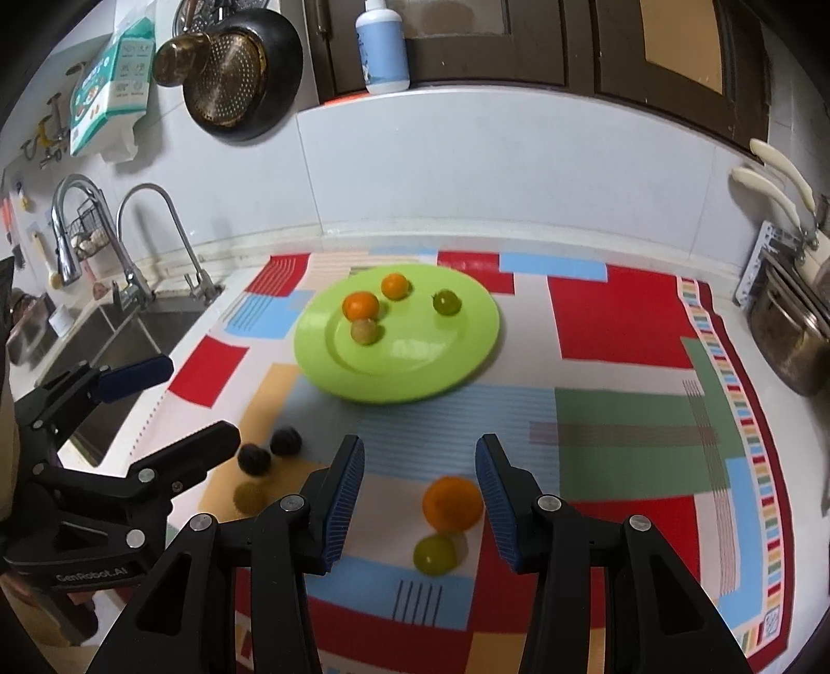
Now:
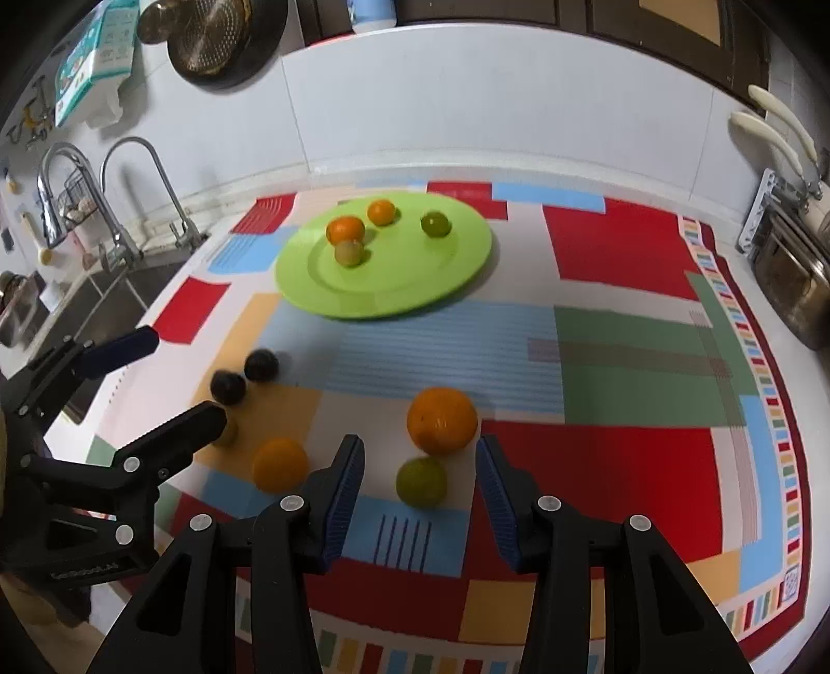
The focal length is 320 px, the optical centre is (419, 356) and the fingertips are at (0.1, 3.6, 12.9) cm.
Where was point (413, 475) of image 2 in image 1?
[428, 549]
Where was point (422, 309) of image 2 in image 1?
[434, 395]
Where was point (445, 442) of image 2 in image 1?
[454, 519]
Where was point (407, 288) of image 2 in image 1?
[420, 371]
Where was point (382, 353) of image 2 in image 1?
[397, 437]
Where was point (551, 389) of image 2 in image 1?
[549, 471]
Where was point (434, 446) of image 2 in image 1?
[445, 524]
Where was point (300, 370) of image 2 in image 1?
[322, 449]
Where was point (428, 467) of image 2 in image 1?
[440, 543]
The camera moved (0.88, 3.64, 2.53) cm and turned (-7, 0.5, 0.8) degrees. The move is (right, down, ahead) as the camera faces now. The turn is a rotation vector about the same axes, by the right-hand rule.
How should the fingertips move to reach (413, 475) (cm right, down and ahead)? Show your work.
Same point in image 1: (428, 549)
Lens distortion: too large to triangulate
Depth by eye ≈ 15.9 cm
Right of the camera ≈ -0.3 cm
Down from the camera ≈ 6.2 cm
Offset = (right, down, depth) - fingertips = (-0.3, 6.2, 15.9) - (0.1, 3.6, 12.9) = (-0.4, 2.6, 3.0) cm
Is that point where the fingertips would close? no
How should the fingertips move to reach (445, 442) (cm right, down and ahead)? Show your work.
Same point in image 1: (454, 519)
Lens distortion: too large to triangulate
Depth by eye ≈ 16.5 cm
Right of the camera = (x - centre x) × depth / focal length = (445 - 419) × 16.5 / 320 = 1.3 cm
Down from the camera = (y - centre y) × depth / focal length = (442 - 356) × 16.5 / 320 = 4.4 cm
Offset = (right, down, depth) - fingertips = (1.3, 4.4, 16.5) - (0.1, 3.6, 12.9) = (1.2, 0.8, 3.6) cm
Is that point where the fingertips would close? no
